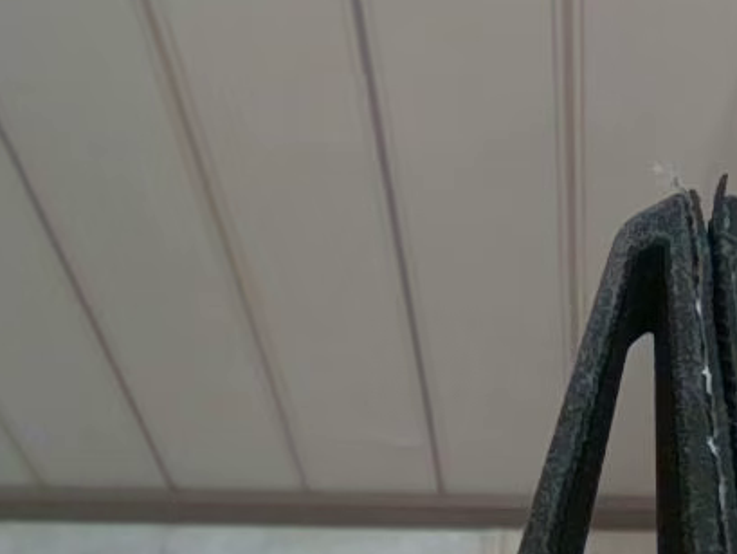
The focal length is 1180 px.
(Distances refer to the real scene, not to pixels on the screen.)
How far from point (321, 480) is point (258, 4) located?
475mm

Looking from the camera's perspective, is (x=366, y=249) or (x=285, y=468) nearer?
(x=366, y=249)

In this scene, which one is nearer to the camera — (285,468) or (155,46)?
(155,46)

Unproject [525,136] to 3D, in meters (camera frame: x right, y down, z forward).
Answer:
(0.098, -0.088, 0.725)

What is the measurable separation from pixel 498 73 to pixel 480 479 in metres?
0.424

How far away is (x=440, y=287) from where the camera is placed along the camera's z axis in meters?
0.837

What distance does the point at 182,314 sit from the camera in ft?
2.965

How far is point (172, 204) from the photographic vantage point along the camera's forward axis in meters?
0.820

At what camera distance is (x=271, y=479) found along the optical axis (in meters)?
1.045

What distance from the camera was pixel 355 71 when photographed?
0.715 m

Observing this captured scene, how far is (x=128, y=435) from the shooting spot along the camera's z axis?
1.029m

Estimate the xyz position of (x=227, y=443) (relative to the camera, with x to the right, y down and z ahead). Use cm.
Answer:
(-11.1, 13.6, 101.3)

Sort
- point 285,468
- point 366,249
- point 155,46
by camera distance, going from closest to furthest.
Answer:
point 155,46 < point 366,249 < point 285,468

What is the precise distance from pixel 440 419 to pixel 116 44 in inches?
15.33

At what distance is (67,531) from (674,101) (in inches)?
27.52

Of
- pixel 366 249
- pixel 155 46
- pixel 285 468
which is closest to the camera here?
pixel 155 46

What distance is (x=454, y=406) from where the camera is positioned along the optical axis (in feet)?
3.057

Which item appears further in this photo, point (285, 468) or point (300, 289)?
point (285, 468)

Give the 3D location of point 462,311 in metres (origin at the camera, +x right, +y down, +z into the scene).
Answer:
(0.069, 0.024, 0.852)

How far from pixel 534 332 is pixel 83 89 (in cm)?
34.1

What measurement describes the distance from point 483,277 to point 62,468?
0.451 m

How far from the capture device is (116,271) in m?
0.878

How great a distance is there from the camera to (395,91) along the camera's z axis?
0.718 meters
